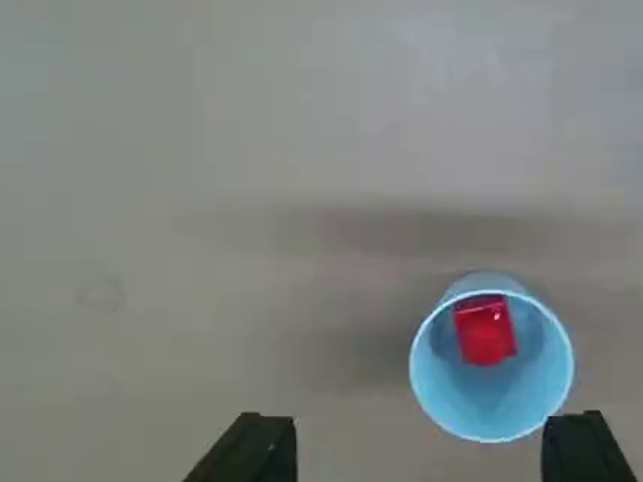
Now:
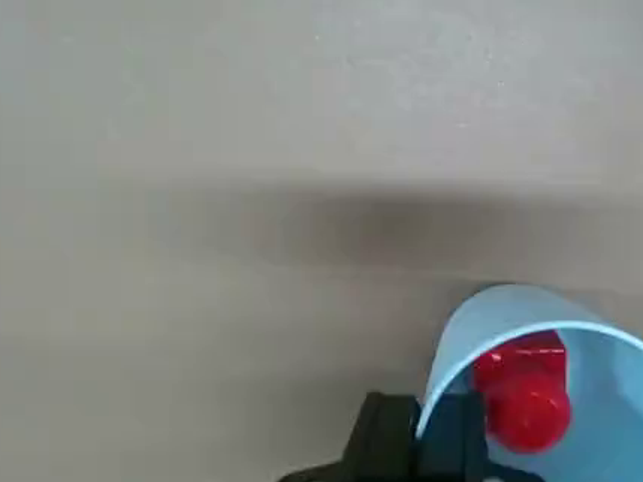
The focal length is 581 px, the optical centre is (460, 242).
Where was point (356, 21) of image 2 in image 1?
[389, 111]
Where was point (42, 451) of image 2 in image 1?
[197, 390]
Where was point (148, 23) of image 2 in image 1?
[262, 118]
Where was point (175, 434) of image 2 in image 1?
[281, 377]
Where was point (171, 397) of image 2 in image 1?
[278, 352]
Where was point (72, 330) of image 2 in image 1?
[216, 310]
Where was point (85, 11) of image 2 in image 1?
[225, 113]
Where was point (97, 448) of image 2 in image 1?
[232, 387]
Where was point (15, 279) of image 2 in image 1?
[181, 279]
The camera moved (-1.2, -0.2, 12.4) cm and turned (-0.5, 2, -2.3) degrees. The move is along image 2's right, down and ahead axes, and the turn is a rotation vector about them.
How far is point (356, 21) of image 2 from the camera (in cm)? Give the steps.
Same point in image 1: (389, 111)
Lens distortion: small
With the camera's turn undone = (389, 111) rotated by (0.5, -2, 2.3) degrees = (374, 102)
Disparity in y = 102 - 21 = 81 px
Pixels from centre = 102 - 242 = -140 px
Depth = (focal length * move down - pixels from centre * move ahead) / disparity = (581 * (-0.2) - (-140) * 12.4) / 81 = (-116.2 - (-1736)) / 81 = 1619.8 / 81 = 20.0 cm
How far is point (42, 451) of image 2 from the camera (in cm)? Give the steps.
Same point in image 1: (197, 390)
Lens distortion: small
With the camera's turn undone = (197, 390) rotated by (0.5, -2, 2.3) degrees = (167, 376)
Disparity in x = 167 - 42 = 125 px
Pixels from centre = 167 - 460 = -293 px
Depth = (focal length * move right - pixels from centre * move ahead) / disparity = (581 * (-1.2) - (-293) * 12.4) / 125 = (-697.2 - (-3633.2)) / 125 = 2936 / 125 = 23.5 cm
